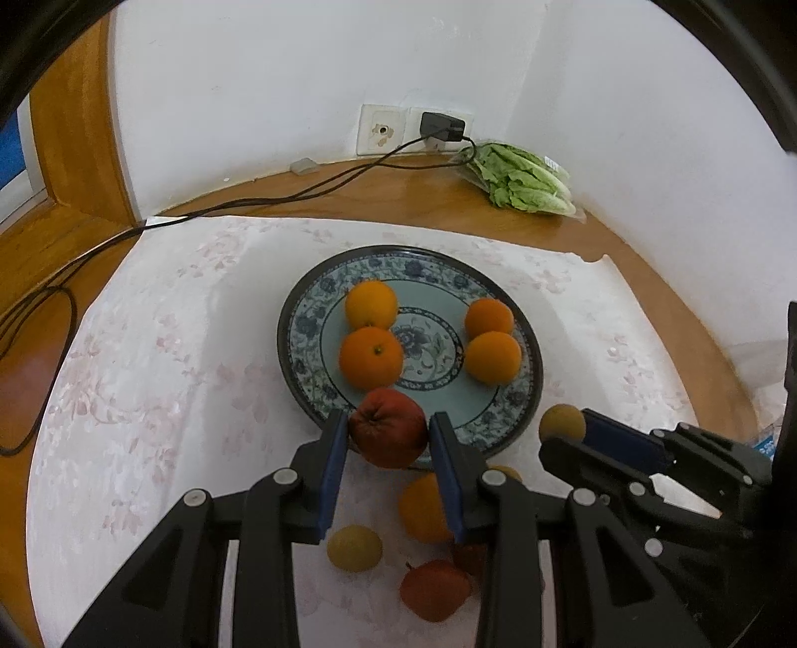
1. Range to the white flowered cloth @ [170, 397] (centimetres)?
Estimated at 15.1 centimetres.
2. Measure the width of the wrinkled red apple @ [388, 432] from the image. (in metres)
Looks like 0.030 metres.
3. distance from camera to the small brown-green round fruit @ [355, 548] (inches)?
4.4 inches.
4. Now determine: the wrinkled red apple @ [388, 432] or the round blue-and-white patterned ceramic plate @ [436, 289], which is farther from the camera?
The more distant is the round blue-and-white patterned ceramic plate.
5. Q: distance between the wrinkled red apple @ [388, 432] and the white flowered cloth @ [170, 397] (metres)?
The distance is about 0.140 metres.
